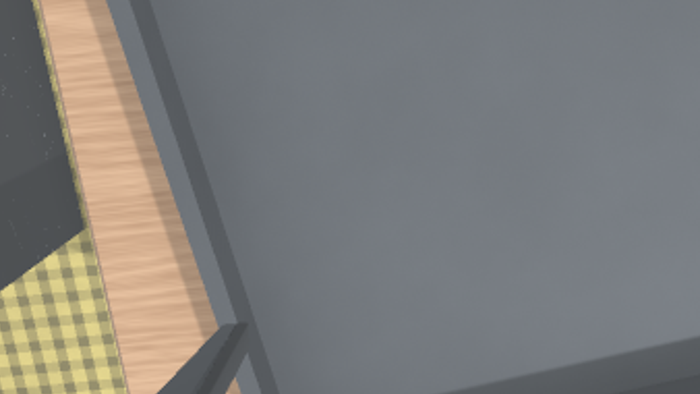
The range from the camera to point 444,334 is 11 in.
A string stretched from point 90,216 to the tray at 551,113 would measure 6 in.
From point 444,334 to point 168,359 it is 4 in.
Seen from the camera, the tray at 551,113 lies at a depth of 10 in.
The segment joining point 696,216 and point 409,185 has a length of 4 in.
